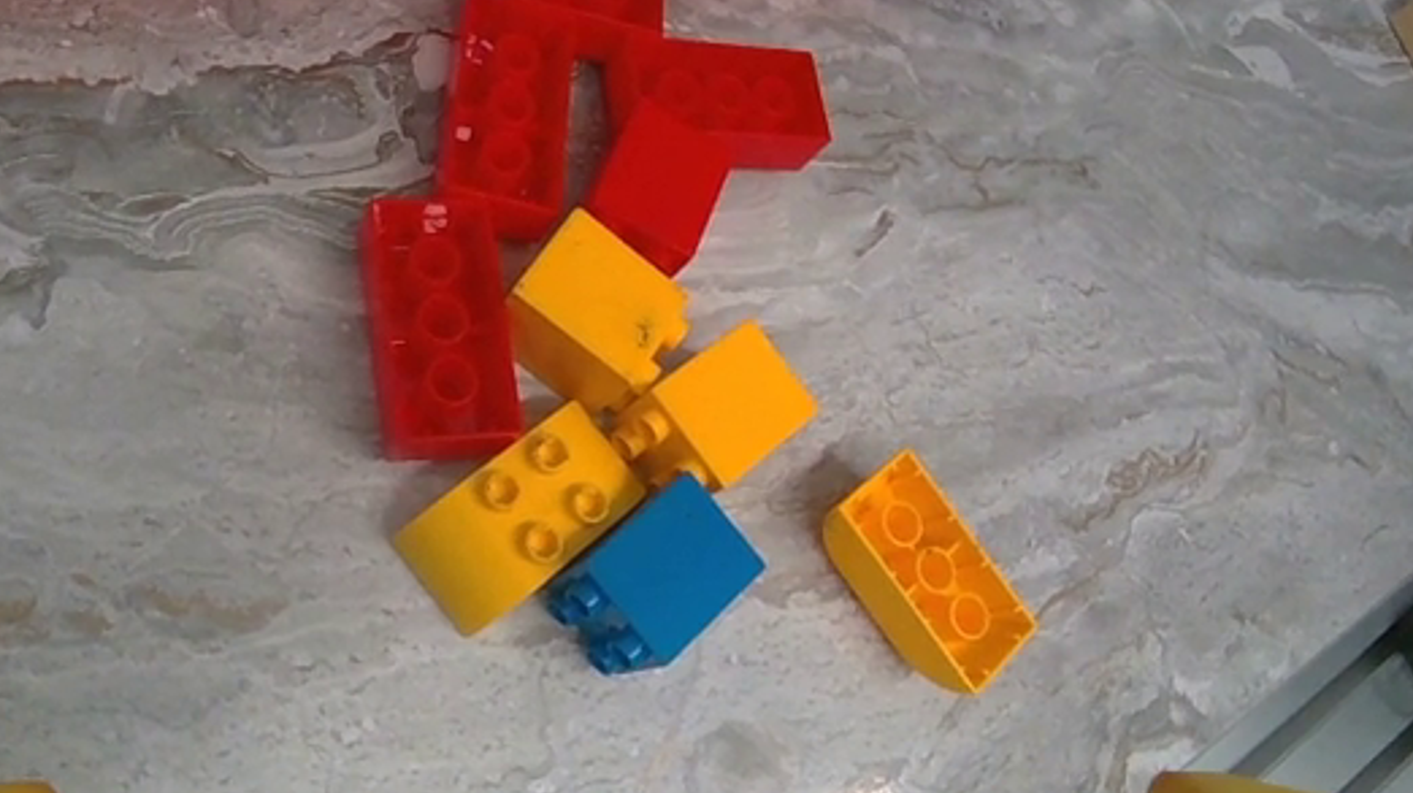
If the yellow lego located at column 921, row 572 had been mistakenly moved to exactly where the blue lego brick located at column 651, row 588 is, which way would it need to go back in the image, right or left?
Right.
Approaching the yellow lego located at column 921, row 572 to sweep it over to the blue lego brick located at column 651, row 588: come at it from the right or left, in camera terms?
Right.
